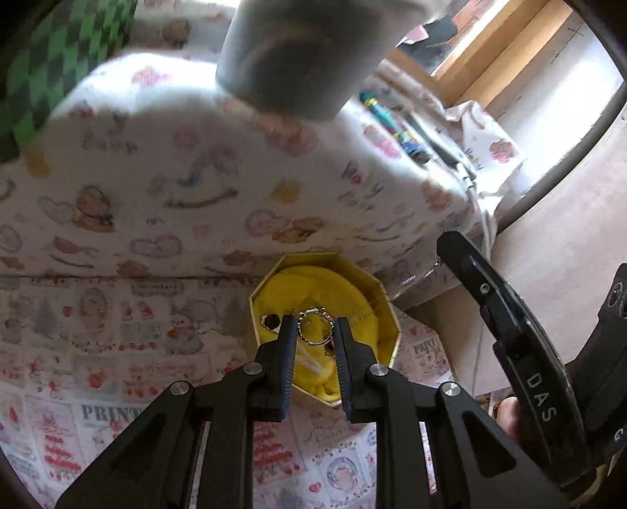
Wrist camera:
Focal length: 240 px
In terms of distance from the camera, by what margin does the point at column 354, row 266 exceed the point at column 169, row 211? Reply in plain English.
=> The depth of the point at column 354, row 266 minus the depth of the point at column 169, row 211 comes out to 4.0 inches.
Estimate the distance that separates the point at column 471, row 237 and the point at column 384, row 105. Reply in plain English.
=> Measured point to point, the point at column 471, row 237 and the point at column 384, row 105 are 7.0 inches apart.
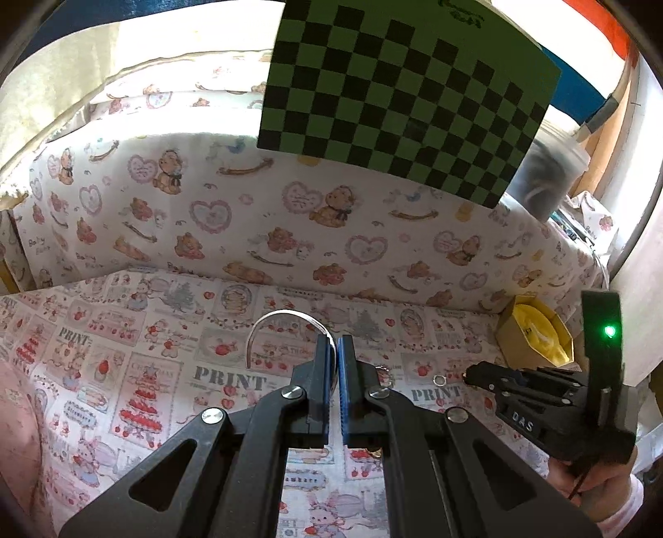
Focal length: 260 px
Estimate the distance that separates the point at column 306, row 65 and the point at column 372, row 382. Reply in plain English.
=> Measured point to point, the point at column 306, row 65 and the point at column 372, row 382 are 5.7 inches apart.
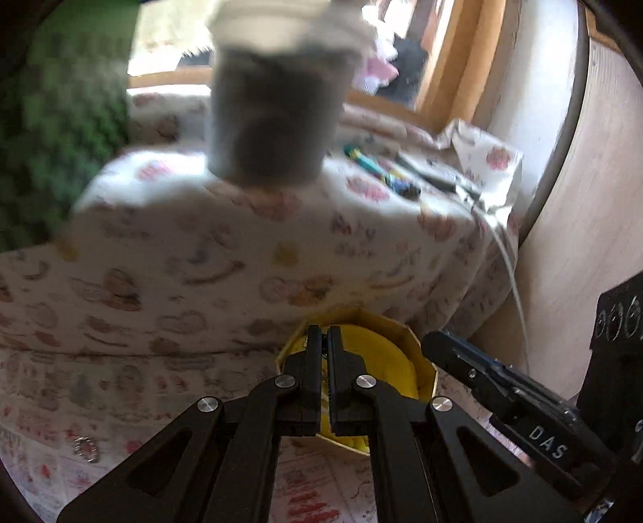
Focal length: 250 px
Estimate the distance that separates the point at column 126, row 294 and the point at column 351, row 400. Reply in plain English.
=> Measured point to point, the point at column 126, row 294 and the point at column 351, row 400 are 5.4 inches apart.
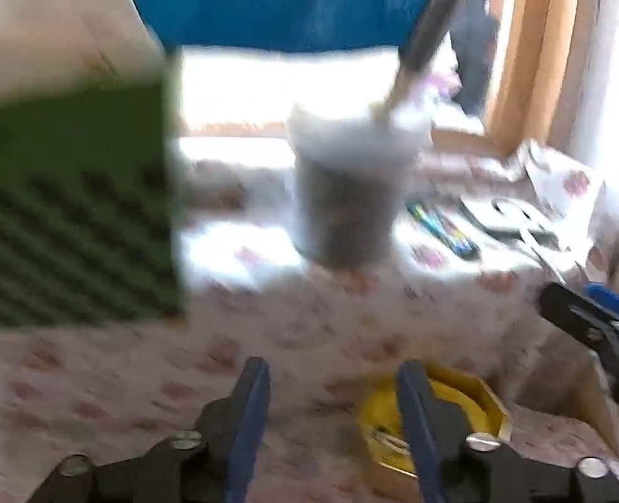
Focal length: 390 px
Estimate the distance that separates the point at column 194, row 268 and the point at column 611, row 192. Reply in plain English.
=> Measured point to point, the point at column 194, row 268 and the point at column 611, row 192 are 16.1 inches apart.
